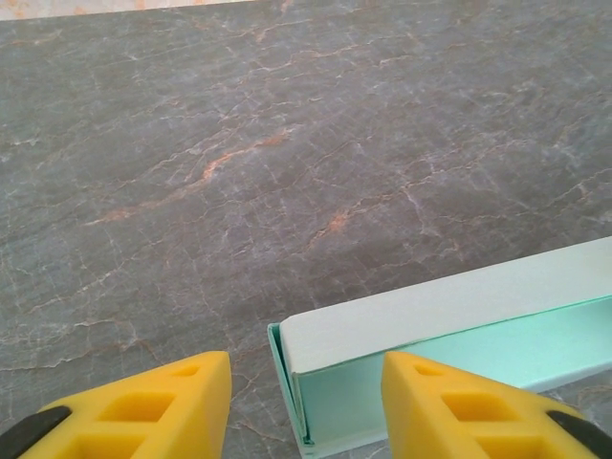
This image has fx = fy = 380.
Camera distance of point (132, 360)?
22.4 centimeters
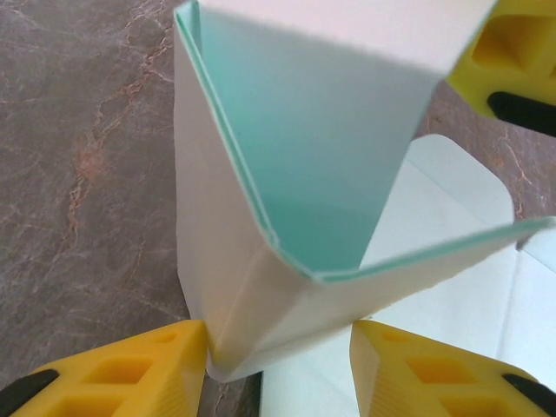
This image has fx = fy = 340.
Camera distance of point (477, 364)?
6.6 centimeters
